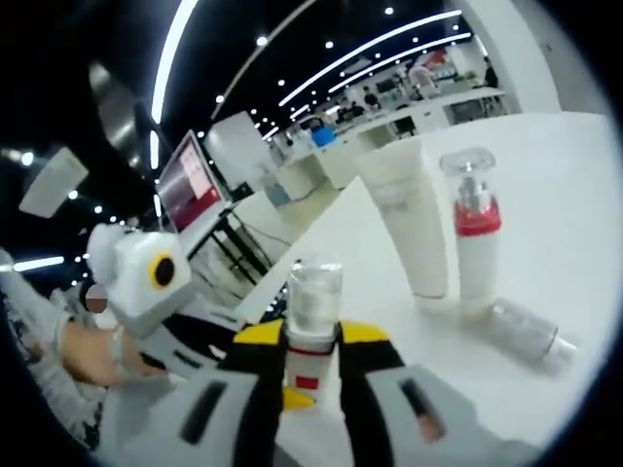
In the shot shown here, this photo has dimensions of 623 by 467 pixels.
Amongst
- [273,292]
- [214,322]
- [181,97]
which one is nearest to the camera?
[214,322]

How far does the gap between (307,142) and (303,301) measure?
3.563 meters

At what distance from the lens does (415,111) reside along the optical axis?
173.3 cm

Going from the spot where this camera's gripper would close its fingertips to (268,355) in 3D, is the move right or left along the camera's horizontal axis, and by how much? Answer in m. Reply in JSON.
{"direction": "left", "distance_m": 0.029}

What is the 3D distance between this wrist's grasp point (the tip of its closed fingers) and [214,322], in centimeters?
9.6

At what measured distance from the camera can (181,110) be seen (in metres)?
2.734

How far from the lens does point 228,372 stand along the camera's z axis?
0.055 metres

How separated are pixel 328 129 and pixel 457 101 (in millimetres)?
1930

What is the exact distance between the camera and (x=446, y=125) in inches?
62.89

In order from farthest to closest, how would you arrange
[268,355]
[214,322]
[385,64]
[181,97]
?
[385,64]
[181,97]
[214,322]
[268,355]

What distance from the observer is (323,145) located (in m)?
2.901

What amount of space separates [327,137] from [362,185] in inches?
101.51

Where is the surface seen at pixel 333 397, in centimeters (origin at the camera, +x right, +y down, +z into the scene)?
(2.3, 18.0, 16.7)

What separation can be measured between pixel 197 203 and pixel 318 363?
592mm

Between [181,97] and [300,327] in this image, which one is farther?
[181,97]

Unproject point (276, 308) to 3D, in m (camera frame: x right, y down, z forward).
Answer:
(-0.065, 0.141, 0.352)

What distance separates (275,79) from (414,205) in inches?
194.31

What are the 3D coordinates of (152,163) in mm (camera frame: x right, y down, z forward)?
(-3126, -1335, 2917)

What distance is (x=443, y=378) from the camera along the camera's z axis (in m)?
0.123

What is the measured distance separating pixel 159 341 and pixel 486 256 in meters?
0.244

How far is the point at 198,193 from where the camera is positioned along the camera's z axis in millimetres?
524

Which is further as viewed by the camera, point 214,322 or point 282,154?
point 282,154

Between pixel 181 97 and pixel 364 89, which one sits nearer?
pixel 181 97

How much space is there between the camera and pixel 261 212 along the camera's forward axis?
210.6cm

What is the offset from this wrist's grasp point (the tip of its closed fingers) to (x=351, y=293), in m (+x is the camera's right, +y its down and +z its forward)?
(0.049, 0.037, 0.168)

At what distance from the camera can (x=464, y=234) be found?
11.1cm

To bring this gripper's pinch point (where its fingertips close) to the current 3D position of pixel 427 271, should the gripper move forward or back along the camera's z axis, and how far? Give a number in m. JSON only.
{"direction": "forward", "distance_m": 0.036}
